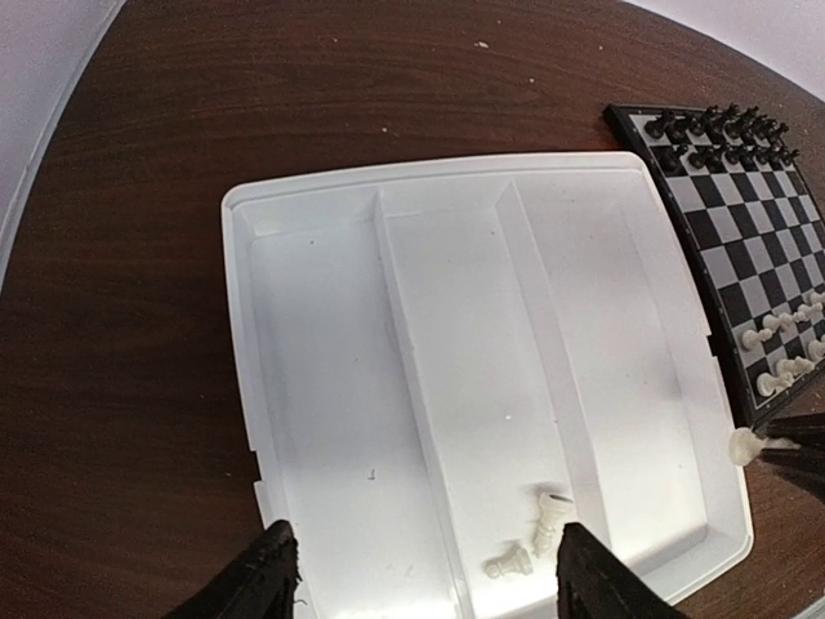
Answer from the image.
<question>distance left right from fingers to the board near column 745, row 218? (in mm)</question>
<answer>280 millimetres right.</answer>
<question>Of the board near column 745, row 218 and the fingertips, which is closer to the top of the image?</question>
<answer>The board near column 745, row 218.</answer>
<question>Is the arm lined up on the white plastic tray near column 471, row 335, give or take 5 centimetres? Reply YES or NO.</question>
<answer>YES.</answer>
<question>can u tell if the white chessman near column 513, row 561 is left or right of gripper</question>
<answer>Right.</answer>
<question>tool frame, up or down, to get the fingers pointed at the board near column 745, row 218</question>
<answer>Up.</answer>
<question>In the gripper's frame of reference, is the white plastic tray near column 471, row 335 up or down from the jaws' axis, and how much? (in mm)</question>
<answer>22 millimetres down.</answer>
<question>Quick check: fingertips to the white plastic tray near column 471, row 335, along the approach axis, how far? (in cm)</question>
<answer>Around 15.8 centimetres.</answer>
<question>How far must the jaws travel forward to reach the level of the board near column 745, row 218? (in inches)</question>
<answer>Around 10.0 inches.</answer>
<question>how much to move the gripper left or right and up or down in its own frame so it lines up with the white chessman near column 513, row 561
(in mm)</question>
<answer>47 millimetres right and 119 millimetres down.</answer>
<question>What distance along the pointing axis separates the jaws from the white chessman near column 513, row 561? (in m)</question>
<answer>Around 0.075 metres.</answer>
